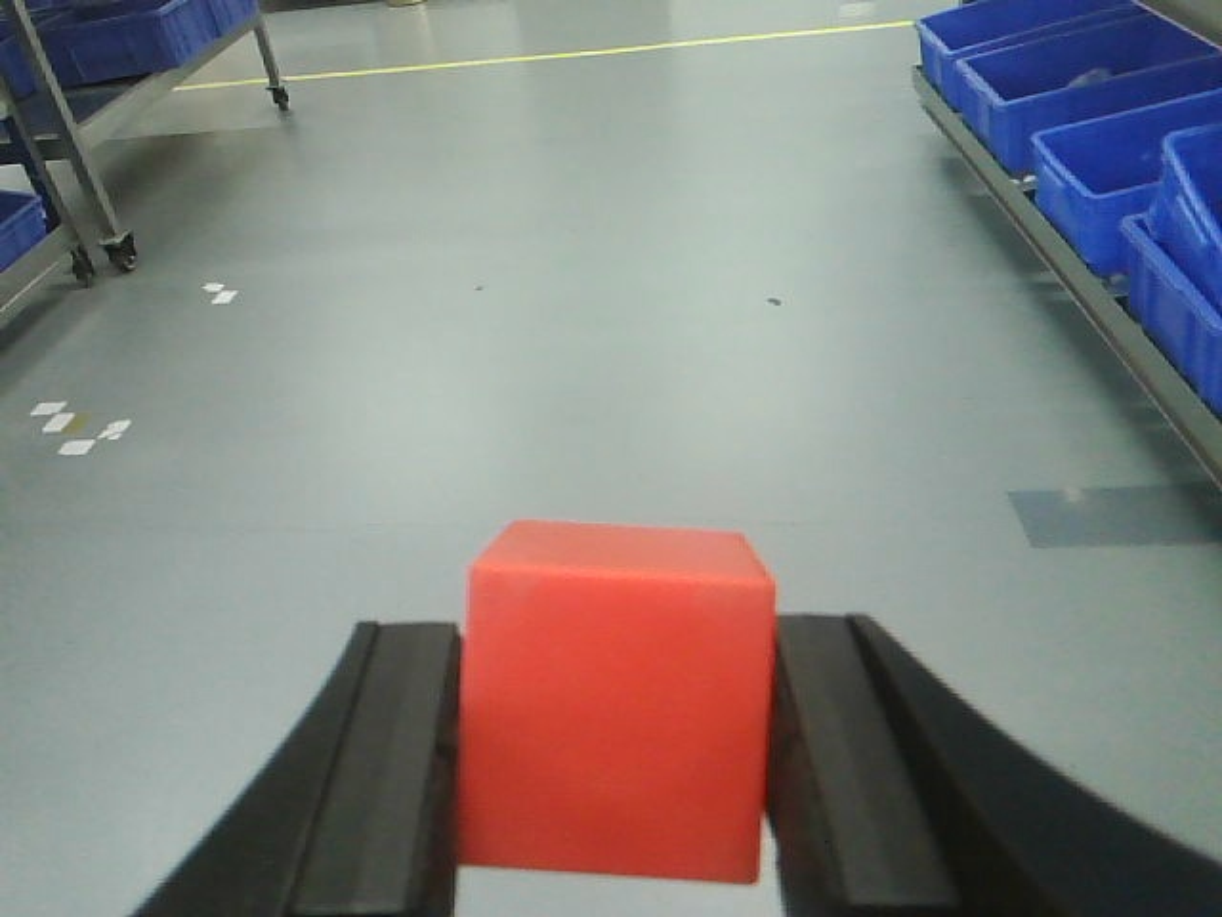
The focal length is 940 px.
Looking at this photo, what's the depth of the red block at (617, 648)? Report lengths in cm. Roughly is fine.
11 centimeters
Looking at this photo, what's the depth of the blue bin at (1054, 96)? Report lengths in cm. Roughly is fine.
173 centimeters
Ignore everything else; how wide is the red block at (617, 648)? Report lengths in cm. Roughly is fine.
4 centimeters
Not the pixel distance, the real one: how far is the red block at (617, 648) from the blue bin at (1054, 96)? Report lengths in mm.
1923 millimeters
